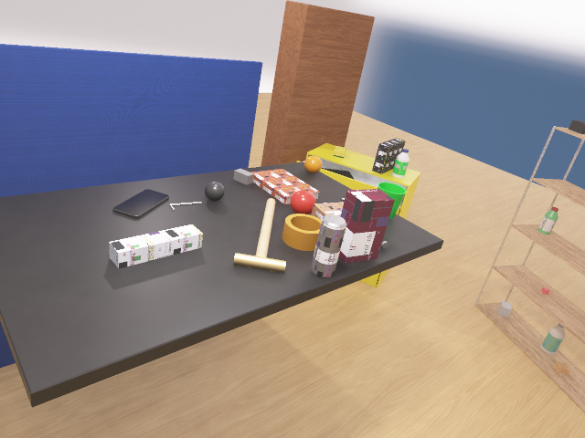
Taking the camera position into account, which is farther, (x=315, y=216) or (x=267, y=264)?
(x=315, y=216)

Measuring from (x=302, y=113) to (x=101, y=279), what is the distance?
1.829m

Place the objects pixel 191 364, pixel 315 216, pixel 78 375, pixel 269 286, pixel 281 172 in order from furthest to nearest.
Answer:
pixel 191 364, pixel 281 172, pixel 315 216, pixel 269 286, pixel 78 375

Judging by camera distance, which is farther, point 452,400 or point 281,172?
point 452,400

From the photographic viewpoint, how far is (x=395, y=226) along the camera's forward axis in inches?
50.09

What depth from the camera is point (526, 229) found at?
2.251 meters

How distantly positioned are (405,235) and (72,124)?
1066 mm

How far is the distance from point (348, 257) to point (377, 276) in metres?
1.475

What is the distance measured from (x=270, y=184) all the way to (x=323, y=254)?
444mm

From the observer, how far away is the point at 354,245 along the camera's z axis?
1.024m

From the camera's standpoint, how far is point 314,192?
1.332 meters

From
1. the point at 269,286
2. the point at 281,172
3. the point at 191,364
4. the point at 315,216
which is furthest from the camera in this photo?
the point at 191,364

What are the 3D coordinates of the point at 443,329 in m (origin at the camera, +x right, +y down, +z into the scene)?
(0.768, 0.564, 2.257)

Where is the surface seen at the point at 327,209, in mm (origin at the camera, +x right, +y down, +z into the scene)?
(90, -25, 1136)

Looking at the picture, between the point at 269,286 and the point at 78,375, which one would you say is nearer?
the point at 78,375

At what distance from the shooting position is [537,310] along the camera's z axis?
2.576 metres

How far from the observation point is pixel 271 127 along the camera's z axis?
2.546 metres

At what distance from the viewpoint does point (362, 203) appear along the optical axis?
3.188ft

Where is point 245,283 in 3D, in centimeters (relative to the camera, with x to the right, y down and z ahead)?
(-9.6, 13.1, 90.2)

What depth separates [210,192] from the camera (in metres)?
1.183

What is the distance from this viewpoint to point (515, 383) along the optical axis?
199.5 cm

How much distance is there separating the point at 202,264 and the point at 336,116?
1.922 meters

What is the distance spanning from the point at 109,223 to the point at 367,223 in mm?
591
